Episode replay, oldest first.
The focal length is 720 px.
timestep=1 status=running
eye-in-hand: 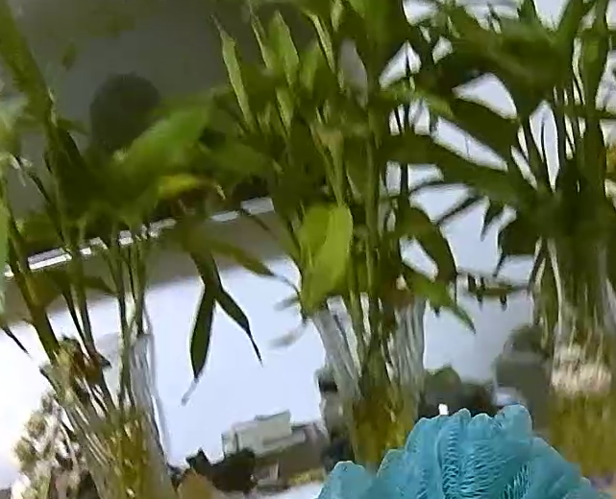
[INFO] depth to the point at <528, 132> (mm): 664
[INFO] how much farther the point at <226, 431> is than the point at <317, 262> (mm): 571
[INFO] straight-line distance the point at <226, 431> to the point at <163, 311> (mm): 235
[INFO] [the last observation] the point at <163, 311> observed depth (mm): 1197
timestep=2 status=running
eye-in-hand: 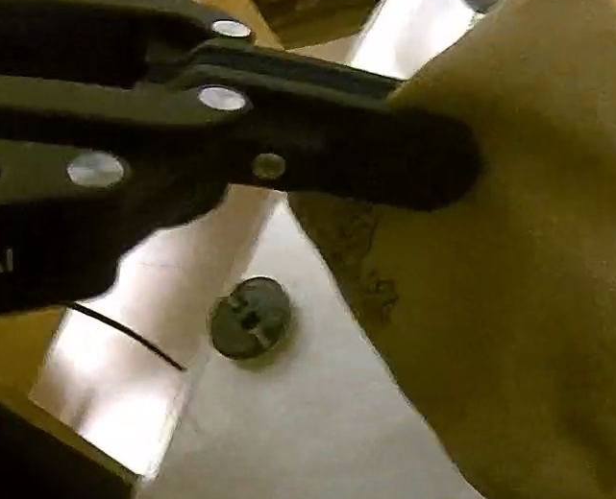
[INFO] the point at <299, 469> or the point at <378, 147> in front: point at <378, 147>
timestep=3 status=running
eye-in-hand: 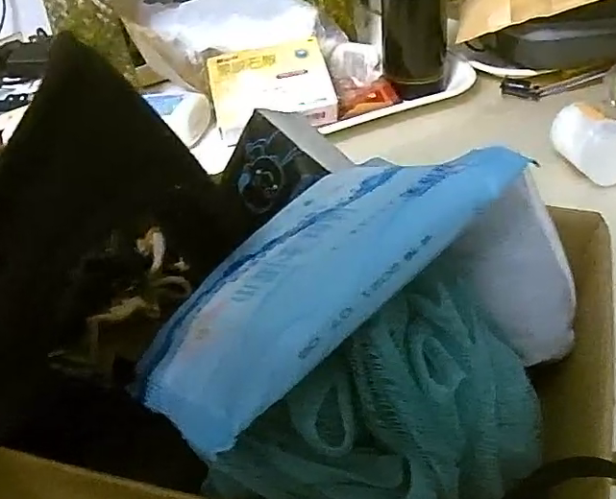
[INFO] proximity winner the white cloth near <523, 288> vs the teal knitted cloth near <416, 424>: teal knitted cloth
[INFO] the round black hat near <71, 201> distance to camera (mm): 199
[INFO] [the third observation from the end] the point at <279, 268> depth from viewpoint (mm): 1210
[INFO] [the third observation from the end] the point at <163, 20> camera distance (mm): 1081
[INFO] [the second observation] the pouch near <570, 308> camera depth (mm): 125
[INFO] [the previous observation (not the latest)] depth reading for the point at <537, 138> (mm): 120
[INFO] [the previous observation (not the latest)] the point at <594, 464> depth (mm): 134
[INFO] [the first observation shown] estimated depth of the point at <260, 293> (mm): 1191
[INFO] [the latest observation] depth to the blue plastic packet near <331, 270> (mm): 192
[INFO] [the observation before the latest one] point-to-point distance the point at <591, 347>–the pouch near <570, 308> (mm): 9
